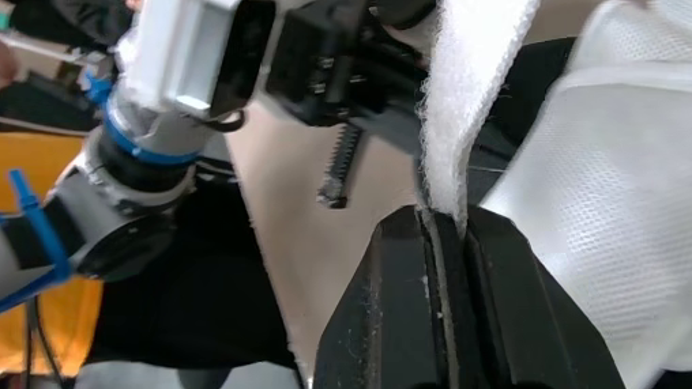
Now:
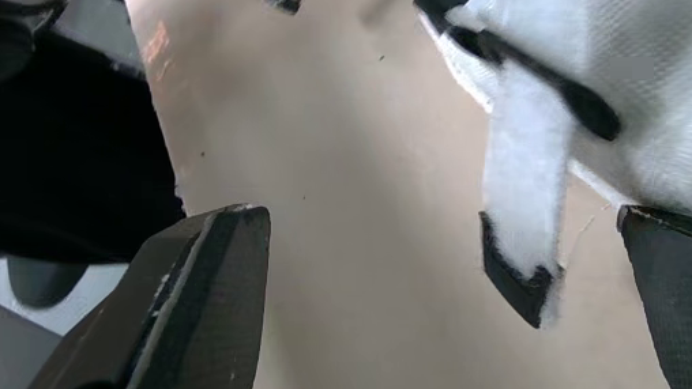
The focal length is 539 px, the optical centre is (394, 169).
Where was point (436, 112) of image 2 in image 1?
hidden
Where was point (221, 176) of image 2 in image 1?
[319, 335]
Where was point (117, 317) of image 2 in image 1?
on the gripper
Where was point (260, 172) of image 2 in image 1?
hidden
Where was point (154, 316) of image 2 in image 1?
on the gripper
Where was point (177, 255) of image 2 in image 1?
on the gripper
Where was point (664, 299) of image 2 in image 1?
on the gripper
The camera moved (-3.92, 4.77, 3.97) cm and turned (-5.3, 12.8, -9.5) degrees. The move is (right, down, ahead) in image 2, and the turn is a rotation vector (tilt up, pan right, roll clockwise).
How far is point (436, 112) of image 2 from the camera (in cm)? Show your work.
Same point in image 1: hidden, so can't triangulate
Depth by eye ≈ 18.4 cm
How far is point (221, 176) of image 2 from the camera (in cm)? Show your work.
Same point in image 1: (319, 335)
Lens distortion: small
Corrected for the turn = (319, 335) rotated by (5.3, -12.8, 9.5) degrees = (170, 265)
Disparity in y = 265 - 176 = 89 px
Pixels from centre = 265 - 169 = 96 px
Depth = (focal length · move down - pixels from centre · move ahead) / disparity = (539 · 4.77 - 96 · 3.97) / 89 = (2571.03 - 381.12) / 89 = 2189.91 / 89 = 24.6 cm
